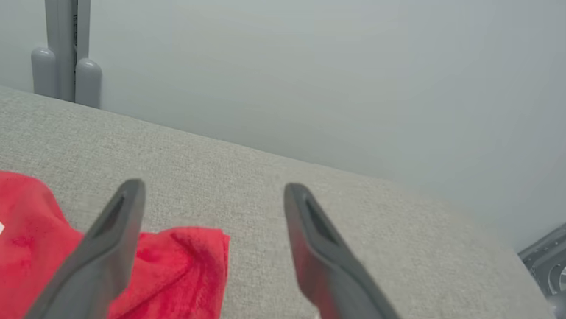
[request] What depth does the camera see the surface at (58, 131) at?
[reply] 26.4 centimeters.
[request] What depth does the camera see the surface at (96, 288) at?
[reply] 6.7 centimeters.
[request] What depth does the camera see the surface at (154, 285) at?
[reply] 15.2 centimeters.
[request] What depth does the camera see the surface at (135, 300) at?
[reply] 14.6 centimeters.
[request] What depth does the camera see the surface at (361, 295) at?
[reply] 7.5 centimeters.
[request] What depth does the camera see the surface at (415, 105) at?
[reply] 60.9 centimeters.
